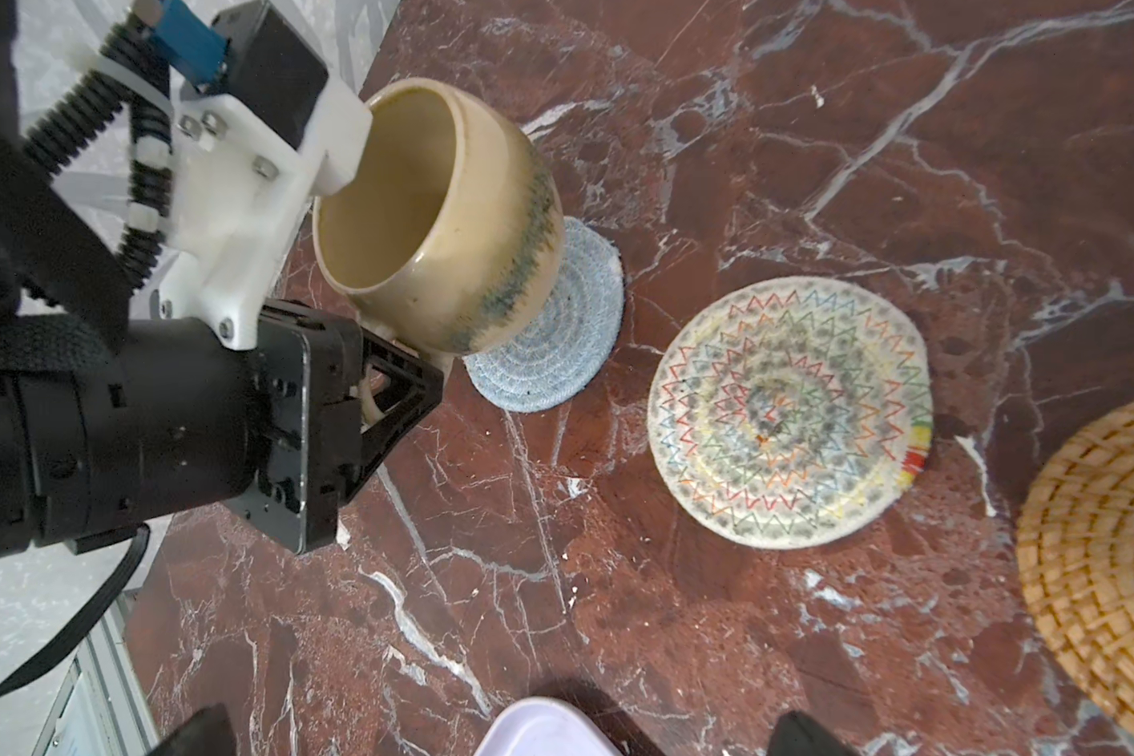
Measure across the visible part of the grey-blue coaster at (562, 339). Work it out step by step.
Physical size ≈ 10.1 cm
Edges: (500, 406), (616, 248)
Apparent size = √((616 - 500)² + (406 - 248)²) = 196 px
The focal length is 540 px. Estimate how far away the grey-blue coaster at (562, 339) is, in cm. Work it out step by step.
Depth = focal length · physical size / apparent size = 540 · 10.1 / 196 = 27.8 cm
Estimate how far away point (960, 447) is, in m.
0.191
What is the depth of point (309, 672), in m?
0.361
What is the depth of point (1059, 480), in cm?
17.1
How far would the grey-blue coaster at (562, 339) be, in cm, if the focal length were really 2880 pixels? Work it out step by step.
Depth = focal length · physical size / apparent size = 2880 · 10.1 / 196 = 148.4 cm
